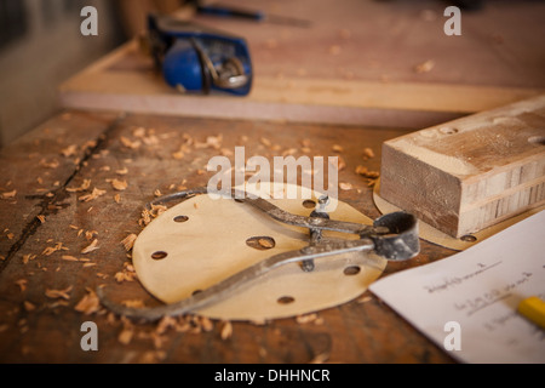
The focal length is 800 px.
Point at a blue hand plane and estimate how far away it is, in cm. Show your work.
Location: (200, 57)
Opposite edges: (149, 33), (251, 81)
Size in pixels = √((251 - 149)² + (81 - 33)²) = 113 px
True size ≈ 10.0 cm
Distance = focal length × true size / size in pixels = 800 × 10.0 / 113 = 70.8 cm
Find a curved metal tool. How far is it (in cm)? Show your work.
Location: (371, 239)
Opposite edges: (99, 297), (414, 220)
Size in pixels = √((414 - 99)² + (297 - 220)²) = 324 px
True size ≈ 20.3 cm
Distance = focal length × true size / size in pixels = 800 × 20.3 / 324 = 50.1 cm
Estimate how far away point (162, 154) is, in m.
0.66
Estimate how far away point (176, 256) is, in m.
0.52
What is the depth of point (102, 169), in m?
0.64
